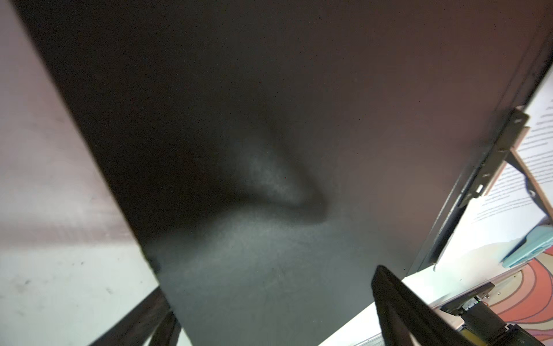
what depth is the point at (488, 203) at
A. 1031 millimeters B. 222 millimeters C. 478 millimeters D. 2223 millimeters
B. 222 millimeters
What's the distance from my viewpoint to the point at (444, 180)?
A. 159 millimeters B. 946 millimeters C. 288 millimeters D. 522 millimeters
A. 159 millimeters
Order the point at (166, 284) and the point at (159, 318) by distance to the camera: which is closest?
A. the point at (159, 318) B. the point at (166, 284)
A. the point at (159, 318)
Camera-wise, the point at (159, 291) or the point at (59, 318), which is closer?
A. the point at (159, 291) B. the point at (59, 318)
A. the point at (159, 291)
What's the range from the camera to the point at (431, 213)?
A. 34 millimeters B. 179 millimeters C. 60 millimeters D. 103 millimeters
B. 179 millimeters
